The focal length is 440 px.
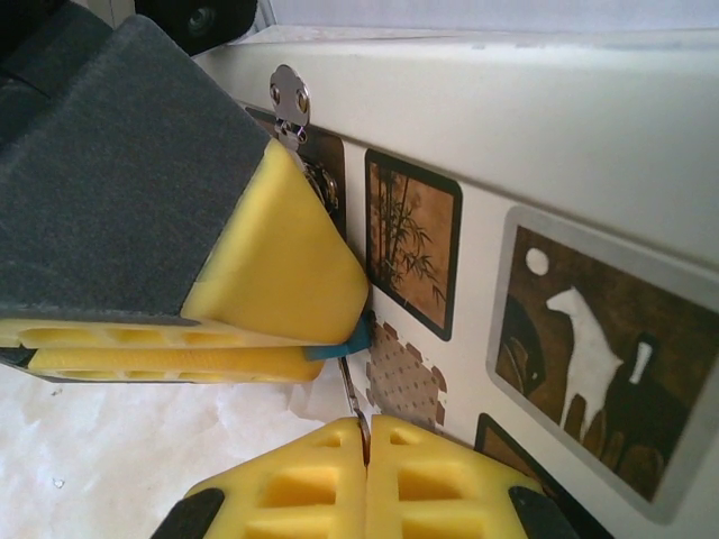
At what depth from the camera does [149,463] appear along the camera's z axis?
198 millimetres

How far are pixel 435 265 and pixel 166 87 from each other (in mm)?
54

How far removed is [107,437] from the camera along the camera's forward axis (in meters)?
0.212

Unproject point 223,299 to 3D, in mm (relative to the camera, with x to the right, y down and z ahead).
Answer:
(-21, 4, 67)

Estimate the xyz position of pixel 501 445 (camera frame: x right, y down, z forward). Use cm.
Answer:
(2.3, 2.8, 7.2)

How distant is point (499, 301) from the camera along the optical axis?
0.062 m

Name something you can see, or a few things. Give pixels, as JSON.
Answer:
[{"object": "thin dark metal key", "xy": [351, 394]}]

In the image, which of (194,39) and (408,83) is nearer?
(408,83)

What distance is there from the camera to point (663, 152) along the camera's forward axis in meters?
0.038

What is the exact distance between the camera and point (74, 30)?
76 millimetres

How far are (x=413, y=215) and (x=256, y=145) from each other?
3.0 cm

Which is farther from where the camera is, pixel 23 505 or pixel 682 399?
pixel 23 505

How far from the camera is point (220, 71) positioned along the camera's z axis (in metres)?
0.135

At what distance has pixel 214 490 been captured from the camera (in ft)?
0.210

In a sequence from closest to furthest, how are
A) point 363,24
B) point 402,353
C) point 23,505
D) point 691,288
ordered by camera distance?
point 691,288
point 402,353
point 23,505
point 363,24

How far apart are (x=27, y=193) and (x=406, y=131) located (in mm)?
55

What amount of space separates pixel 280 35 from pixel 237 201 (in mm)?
657

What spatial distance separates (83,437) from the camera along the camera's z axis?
215 millimetres
